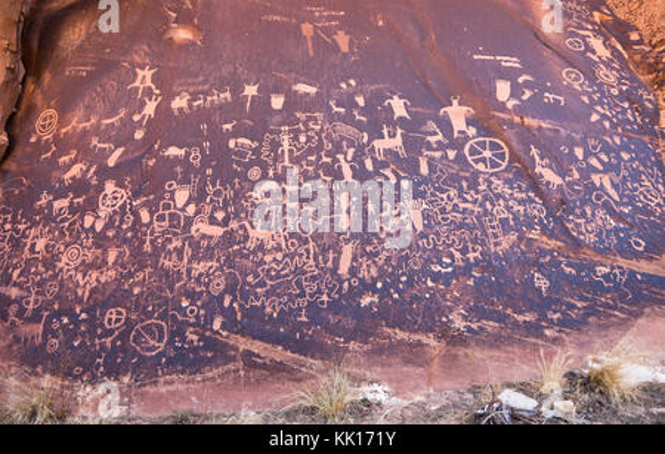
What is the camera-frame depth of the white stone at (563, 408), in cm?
291.2
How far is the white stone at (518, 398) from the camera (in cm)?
302.1
